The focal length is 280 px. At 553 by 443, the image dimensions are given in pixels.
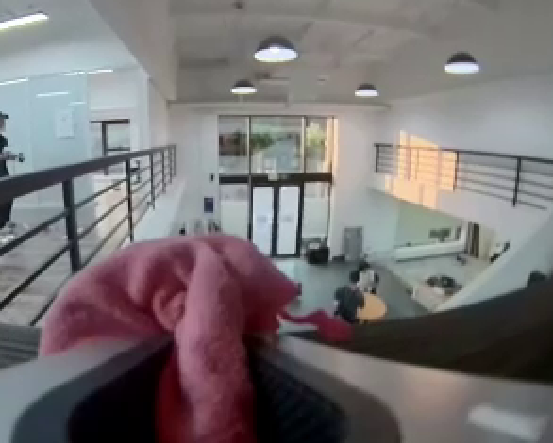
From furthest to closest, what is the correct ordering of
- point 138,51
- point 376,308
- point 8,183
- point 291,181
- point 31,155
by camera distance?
point 291,181
point 376,308
point 31,155
point 138,51
point 8,183

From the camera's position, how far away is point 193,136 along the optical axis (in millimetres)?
6929

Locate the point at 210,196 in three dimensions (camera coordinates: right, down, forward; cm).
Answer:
(-176.0, -65.8, 751.8)

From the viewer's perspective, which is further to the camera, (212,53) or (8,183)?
(212,53)

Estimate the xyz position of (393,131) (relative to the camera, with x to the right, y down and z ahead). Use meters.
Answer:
(3.277, -2.374, 7.662)

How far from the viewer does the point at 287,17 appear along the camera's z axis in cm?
432.4

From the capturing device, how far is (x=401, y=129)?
24.148 ft

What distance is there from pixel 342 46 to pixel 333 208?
449.1 cm

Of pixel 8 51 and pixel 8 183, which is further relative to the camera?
pixel 8 51

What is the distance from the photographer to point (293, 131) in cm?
796.9

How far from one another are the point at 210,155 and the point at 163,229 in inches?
179.64

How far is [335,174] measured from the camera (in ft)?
27.756

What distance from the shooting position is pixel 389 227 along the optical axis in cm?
943.7

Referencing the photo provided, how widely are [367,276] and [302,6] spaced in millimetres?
5399

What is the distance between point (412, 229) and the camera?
970.9cm

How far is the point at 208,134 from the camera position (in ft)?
23.166

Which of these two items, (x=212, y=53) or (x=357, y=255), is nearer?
(x=212, y=53)

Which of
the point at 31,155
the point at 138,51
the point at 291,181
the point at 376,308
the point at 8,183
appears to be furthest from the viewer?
the point at 291,181

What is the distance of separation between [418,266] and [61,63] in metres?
10.554

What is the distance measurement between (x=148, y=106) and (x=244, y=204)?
456.6 cm

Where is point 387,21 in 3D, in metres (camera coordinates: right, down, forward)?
(2.334, -3.655, 4.735)

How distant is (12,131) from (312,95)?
5.923m

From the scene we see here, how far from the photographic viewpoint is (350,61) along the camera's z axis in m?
6.978
